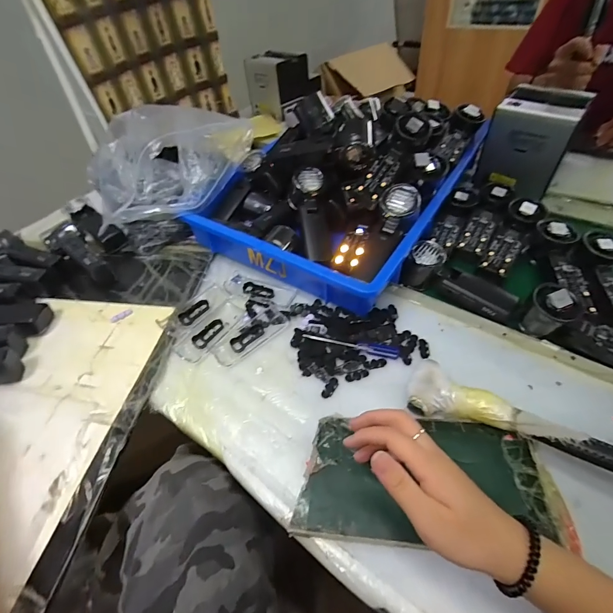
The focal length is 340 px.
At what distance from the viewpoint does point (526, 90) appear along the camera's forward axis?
24.48 inches

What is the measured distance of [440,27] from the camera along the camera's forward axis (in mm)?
1767

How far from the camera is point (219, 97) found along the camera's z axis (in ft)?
3.140

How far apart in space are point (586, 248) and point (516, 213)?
4.31 inches

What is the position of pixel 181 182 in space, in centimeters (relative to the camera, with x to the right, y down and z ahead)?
(-19.7, -19.5, 54.4)

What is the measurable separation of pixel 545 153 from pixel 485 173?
9.5 centimetres

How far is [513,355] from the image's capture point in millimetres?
426

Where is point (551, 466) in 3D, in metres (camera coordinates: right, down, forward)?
(0.238, 0.155, 0.334)

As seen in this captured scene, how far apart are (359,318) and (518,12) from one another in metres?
1.968

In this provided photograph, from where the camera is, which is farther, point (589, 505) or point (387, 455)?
point (589, 505)

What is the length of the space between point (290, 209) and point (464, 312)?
321 millimetres

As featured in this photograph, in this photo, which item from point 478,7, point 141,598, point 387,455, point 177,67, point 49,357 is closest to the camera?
point 387,455

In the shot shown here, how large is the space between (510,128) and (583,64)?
24.0 centimetres

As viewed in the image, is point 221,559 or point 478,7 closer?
point 221,559

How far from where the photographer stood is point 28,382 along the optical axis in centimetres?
44.3

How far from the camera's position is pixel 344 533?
299 mm

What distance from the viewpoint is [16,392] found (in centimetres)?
43.0

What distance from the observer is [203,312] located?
1.662ft

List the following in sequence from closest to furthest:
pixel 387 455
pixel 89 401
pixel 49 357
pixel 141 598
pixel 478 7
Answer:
1. pixel 387 455
2. pixel 141 598
3. pixel 89 401
4. pixel 49 357
5. pixel 478 7

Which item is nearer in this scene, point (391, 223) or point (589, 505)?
point (589, 505)

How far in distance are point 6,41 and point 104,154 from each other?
178.6 centimetres

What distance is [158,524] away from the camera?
0.342 metres

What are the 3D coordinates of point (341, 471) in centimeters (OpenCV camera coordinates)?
(3.4, 15.9, 33.2)
